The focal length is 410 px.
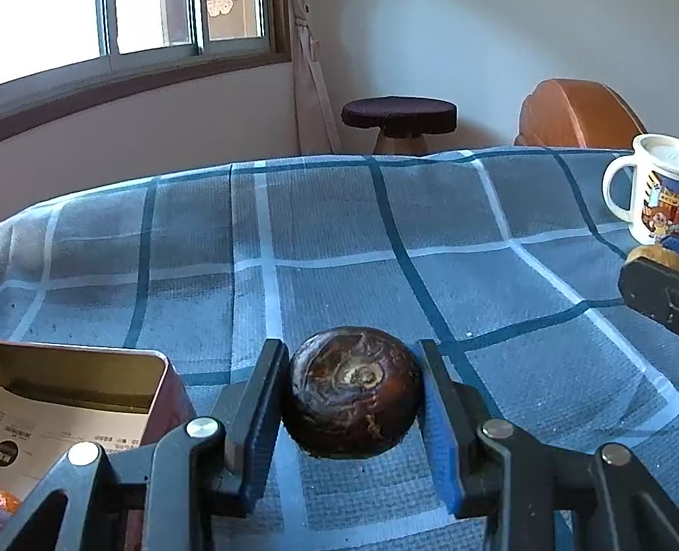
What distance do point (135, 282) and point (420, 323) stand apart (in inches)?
8.65

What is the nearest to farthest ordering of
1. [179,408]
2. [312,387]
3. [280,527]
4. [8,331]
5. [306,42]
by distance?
[312,387], [280,527], [179,408], [8,331], [306,42]

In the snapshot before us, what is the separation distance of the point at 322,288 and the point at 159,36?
5.364 feet

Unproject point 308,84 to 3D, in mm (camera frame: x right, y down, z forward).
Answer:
(-186, -1130, 2224)

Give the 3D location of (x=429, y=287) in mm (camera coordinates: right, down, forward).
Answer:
(65, 9, 291)

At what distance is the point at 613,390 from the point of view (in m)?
0.187

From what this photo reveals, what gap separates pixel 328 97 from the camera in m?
2.488

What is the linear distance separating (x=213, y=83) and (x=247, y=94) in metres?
0.280

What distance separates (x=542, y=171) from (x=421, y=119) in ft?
5.526

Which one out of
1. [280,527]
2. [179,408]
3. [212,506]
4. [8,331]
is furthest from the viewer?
[8,331]

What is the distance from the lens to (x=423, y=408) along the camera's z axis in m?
0.101

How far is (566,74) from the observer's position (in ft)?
6.286

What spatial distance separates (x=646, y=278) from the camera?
10.6cm

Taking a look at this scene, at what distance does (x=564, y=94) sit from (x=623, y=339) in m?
1.299

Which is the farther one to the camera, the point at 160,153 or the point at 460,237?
the point at 160,153

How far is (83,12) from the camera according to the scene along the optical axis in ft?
3.157

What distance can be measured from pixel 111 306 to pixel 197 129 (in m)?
1.507

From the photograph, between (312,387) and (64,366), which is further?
(64,366)

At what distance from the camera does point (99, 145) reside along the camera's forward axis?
111.9cm

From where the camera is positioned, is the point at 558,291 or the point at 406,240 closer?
the point at 558,291

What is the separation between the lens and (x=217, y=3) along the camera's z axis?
164.4cm

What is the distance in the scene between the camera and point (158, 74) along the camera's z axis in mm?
1283

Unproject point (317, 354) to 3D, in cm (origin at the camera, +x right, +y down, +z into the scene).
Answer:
(-0.6, 2.1, 10.7)
